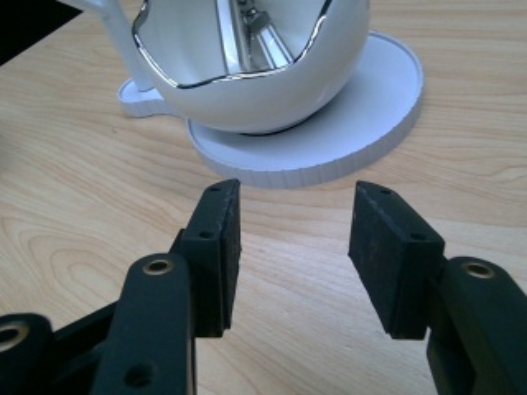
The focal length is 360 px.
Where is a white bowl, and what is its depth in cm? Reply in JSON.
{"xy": [241, 94], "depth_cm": 17.7}
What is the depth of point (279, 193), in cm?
21.4
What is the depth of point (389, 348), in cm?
14.5
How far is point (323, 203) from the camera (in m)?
0.201
